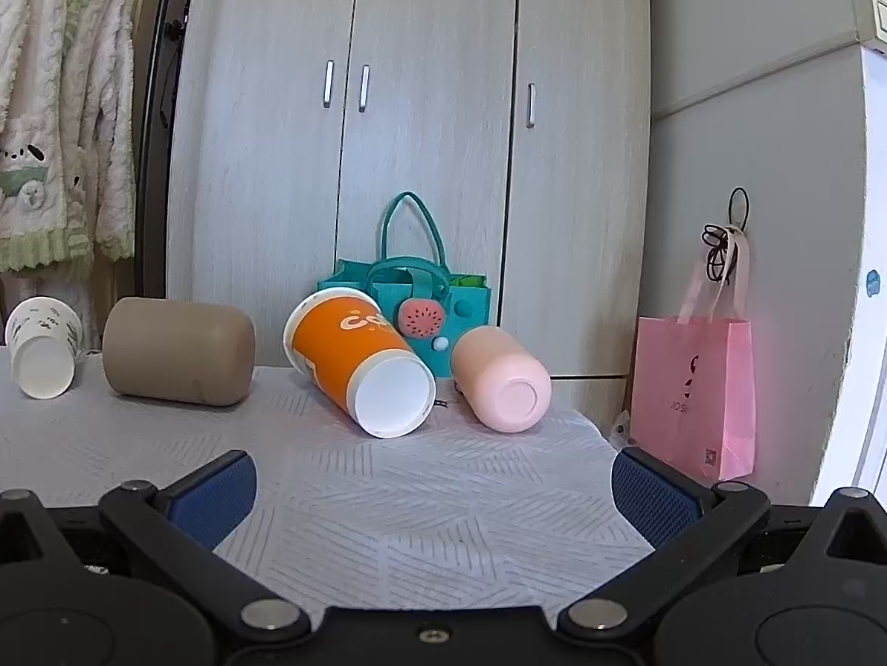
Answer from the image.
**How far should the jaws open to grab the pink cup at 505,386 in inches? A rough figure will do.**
About 2 inches

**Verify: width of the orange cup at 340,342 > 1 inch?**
Yes

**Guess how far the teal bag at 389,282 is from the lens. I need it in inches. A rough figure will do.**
About 40 inches

